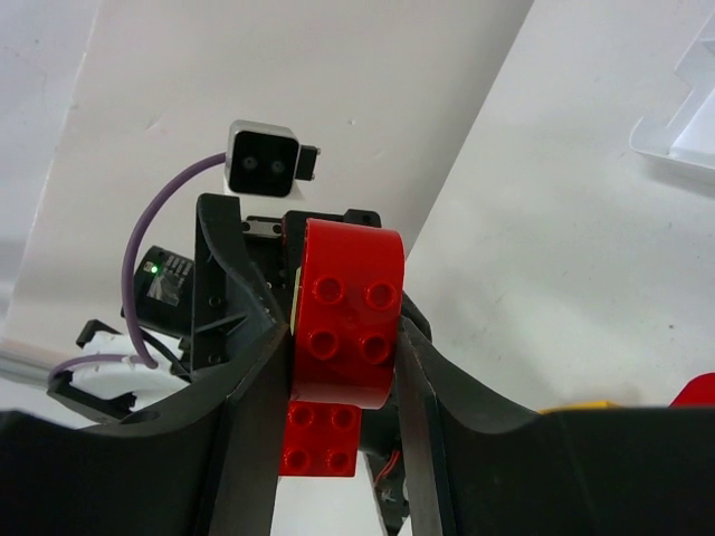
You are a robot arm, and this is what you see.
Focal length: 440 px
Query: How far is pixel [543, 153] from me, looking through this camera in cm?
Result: 47.2 centimeters.
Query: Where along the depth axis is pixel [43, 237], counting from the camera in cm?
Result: 67.4 centimeters.
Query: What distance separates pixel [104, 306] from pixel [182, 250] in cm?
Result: 16.1 centimeters.
